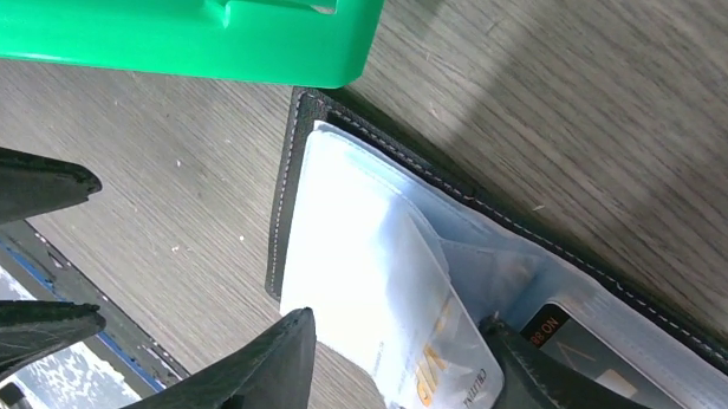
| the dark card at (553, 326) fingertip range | 1.8 in |
